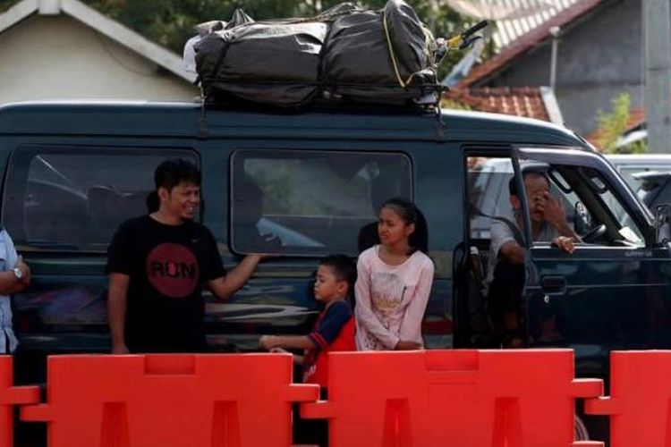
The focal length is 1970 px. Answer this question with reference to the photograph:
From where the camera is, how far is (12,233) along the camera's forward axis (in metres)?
10.3

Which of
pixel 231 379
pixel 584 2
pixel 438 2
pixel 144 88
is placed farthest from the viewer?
pixel 584 2

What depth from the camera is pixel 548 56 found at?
42.6 meters

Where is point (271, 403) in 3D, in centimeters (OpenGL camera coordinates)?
(-32, -90, -981)

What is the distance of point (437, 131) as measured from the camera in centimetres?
1062

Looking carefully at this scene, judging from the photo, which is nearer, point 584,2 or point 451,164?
point 451,164

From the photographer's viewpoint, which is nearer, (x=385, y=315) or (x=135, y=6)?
(x=385, y=315)

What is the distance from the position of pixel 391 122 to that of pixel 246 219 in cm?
96

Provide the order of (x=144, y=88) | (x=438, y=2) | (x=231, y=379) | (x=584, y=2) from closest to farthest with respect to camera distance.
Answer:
(x=231, y=379), (x=144, y=88), (x=438, y=2), (x=584, y=2)

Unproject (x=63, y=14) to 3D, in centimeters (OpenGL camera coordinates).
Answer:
(-315, 242, -2276)

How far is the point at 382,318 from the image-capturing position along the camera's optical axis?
34.6 feet

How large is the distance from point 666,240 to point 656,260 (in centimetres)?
12

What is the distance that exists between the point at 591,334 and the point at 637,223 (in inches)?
27.2

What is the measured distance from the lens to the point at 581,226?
11.2 meters

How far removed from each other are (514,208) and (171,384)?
91.2 inches

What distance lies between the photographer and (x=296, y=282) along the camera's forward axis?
10.4 m

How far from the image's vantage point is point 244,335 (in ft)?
34.4

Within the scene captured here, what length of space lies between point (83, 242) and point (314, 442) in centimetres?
170

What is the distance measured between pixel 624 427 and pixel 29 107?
3.55m

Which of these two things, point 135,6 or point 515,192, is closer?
point 515,192

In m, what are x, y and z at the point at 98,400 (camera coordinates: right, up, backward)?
(-1.18, -0.88, -9.78)

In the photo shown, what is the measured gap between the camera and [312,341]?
10.3 m

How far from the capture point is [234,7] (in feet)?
84.5
